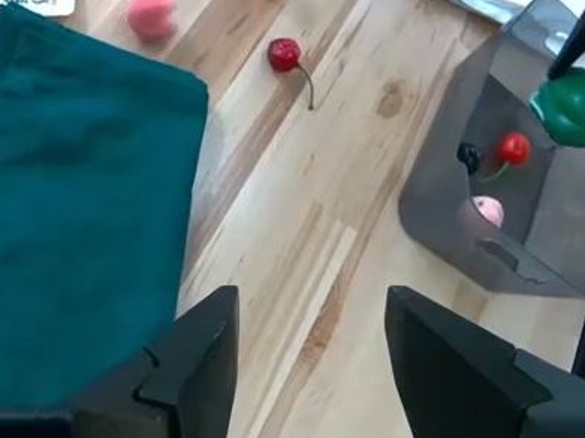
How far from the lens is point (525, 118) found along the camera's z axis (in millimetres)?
448

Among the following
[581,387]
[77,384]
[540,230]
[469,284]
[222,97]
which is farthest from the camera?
[540,230]

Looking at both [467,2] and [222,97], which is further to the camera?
[467,2]

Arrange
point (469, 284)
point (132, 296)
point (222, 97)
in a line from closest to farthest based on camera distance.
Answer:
point (132, 296)
point (222, 97)
point (469, 284)

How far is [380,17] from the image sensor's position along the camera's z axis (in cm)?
40.4

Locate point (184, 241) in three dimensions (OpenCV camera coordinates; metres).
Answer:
(-0.065, 0.014, 0.291)

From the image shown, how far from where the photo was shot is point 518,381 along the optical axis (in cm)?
6.5

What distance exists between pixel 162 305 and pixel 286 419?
0.354 ft

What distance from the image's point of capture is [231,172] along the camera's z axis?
1.053 ft

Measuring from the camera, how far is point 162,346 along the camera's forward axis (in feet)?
0.24

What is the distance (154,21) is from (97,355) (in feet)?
0.66

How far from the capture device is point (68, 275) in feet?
0.84

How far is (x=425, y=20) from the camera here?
0.42 meters

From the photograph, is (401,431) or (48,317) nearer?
(48,317)

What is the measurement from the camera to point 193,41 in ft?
1.08

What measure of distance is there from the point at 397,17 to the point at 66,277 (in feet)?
1.08

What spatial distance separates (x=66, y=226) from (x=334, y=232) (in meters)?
0.17

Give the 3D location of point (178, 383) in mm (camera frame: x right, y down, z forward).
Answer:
(-15, 22, 63)

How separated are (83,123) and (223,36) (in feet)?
0.39

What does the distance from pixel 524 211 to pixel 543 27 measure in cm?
14.8

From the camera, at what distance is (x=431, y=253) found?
1.231 ft

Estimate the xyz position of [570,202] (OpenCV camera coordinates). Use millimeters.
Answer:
(240, -14, 425)

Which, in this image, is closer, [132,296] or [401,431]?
[132,296]
